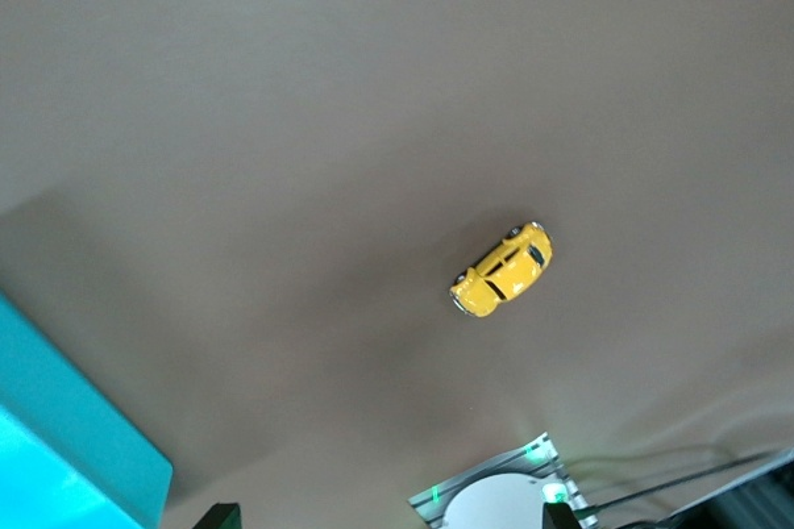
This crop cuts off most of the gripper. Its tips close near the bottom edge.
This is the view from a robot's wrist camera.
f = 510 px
To grasp the yellow beetle car, the jaws have to slide right.
In the end effector frame, the vertical misalignment between the approach axis and the yellow beetle car is 9 centimetres up.
The axial distance from the jaws to the teal bin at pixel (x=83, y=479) is 26 centimetres.
The fingertips would come level with the yellow beetle car after a forward move of 32 centimetres.
Measured left/right from the fingertips, the teal bin sits 28 centimetres left.
